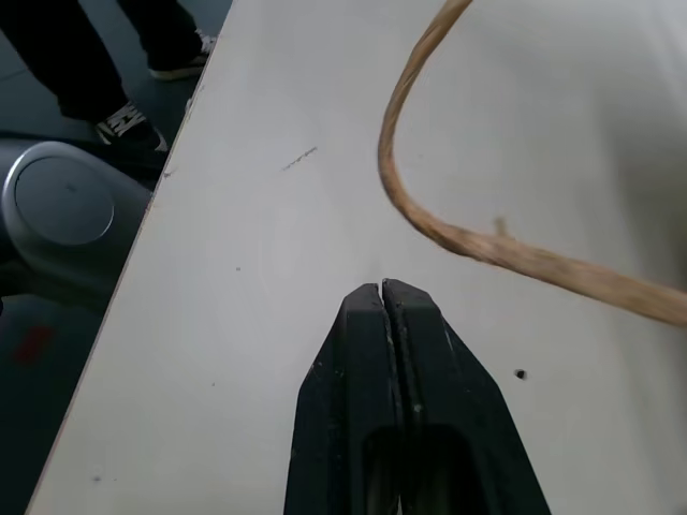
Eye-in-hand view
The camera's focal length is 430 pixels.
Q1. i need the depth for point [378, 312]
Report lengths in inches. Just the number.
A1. 3.1

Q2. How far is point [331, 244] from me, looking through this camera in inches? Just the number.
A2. 6.1

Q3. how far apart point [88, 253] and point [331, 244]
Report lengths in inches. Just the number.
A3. 7.8

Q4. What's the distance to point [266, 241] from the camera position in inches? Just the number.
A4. 6.6

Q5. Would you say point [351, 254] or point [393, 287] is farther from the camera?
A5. point [351, 254]

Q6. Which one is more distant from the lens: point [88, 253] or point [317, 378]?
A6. point [88, 253]

